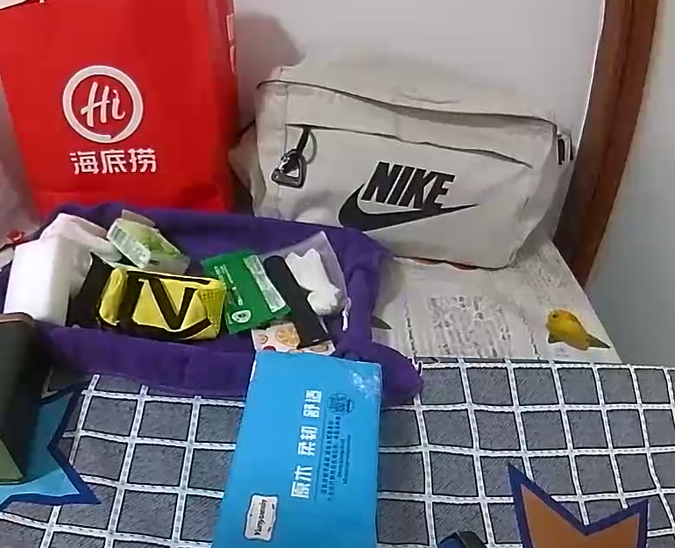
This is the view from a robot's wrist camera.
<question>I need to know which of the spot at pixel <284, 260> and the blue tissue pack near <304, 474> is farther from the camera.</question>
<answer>the spot at pixel <284, 260></answer>
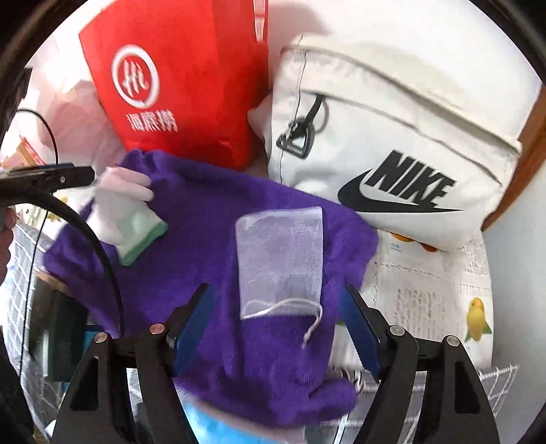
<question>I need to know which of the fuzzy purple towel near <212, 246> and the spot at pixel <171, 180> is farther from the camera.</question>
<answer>the spot at pixel <171, 180></answer>
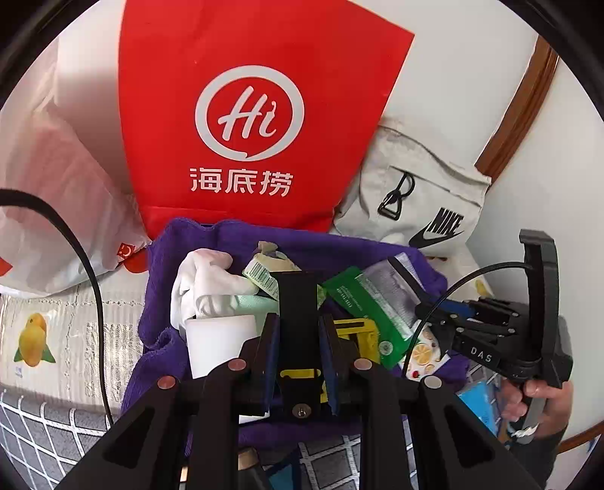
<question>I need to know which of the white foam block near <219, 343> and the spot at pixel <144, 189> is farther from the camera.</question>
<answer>the spot at pixel <144, 189></answer>
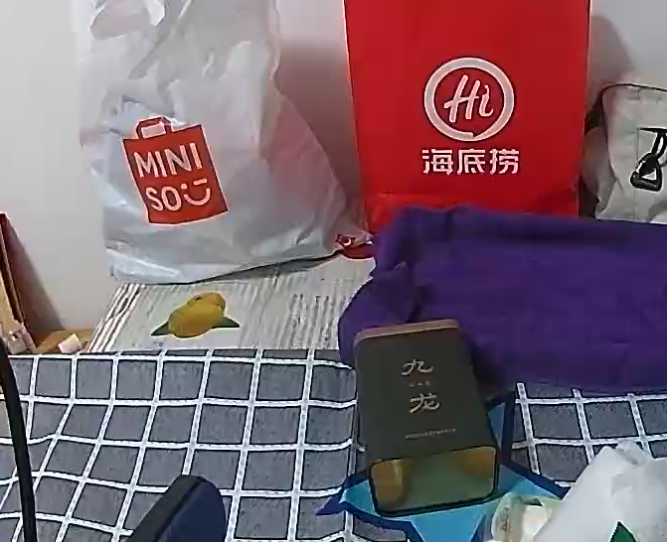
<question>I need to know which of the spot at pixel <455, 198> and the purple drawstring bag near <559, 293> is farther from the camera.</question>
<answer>the spot at pixel <455, 198></answer>
